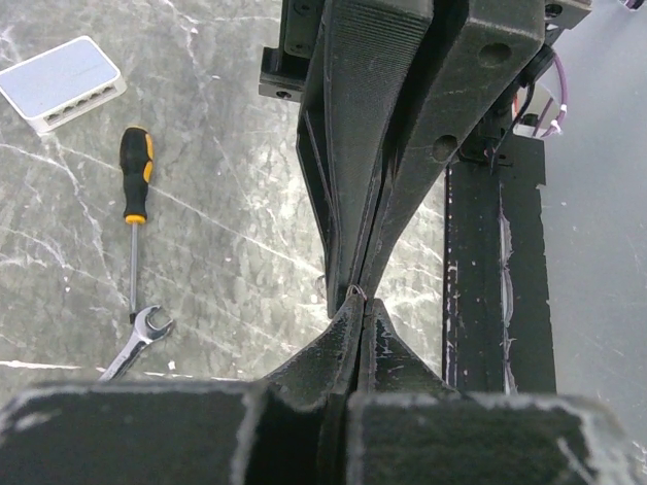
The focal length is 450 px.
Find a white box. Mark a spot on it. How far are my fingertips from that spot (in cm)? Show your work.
Where the fingertips would meet: pixel (368, 302), depth ≈ 14.9 cm
White box: pixel (61, 82), depth ≈ 45.8 cm
Forward = object depth − fingertip depth = 45.8 − 14.9 = 30.9 cm
Right of the fingertips ≈ -33.3 cm
Down from the fingertips ≈ -19.2 cm
Straight-line distance = √(forward² + right² + down²) = √(30.9² + (-33.3)² + (-19.2)²) = 49.3 cm
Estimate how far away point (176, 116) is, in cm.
49.2
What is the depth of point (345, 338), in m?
0.103
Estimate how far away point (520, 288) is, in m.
0.488
